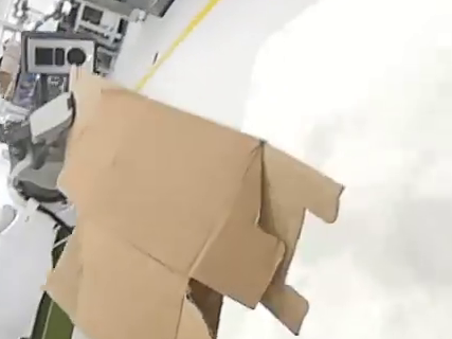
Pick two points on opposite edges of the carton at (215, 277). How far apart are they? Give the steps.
Real span ≈ 14.6 cm
Edge pixels: (75, 222), (306, 313)
Apparent span = √((306 - 75)² + (313 - 222)²) = 248 px
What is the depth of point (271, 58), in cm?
70.7
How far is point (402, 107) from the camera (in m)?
0.43
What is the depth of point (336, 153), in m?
0.51
